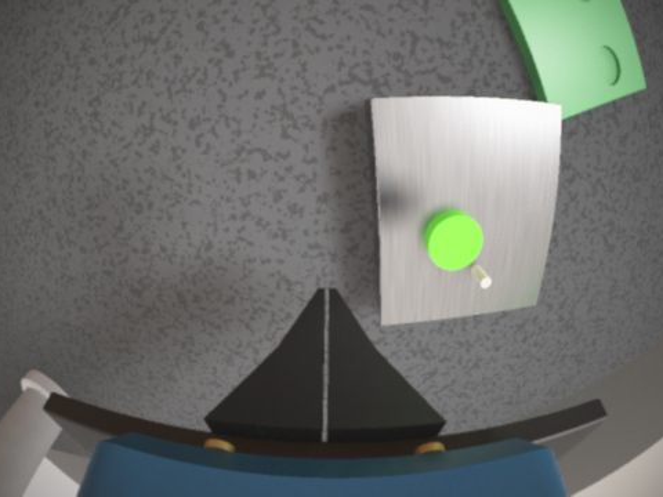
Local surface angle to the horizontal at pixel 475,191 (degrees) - 0°
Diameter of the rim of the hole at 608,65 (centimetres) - 2.5 centimeters
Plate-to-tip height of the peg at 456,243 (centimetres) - 0.8 centimeters
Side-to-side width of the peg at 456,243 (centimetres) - 2.6 centimeters
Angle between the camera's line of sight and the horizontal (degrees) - 66°
